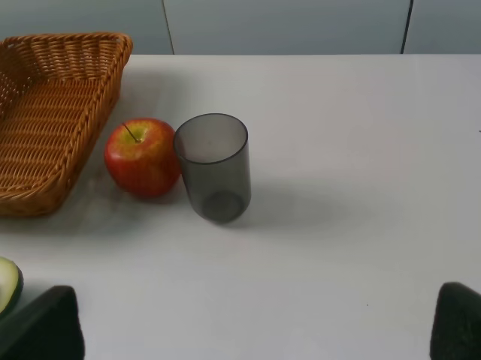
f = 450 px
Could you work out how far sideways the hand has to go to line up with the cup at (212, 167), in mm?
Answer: 26 to the left
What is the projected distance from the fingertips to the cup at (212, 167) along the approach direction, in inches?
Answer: 10.4
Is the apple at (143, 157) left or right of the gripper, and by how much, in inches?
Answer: 3.8 to the left
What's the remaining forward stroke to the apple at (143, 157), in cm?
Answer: 31.9
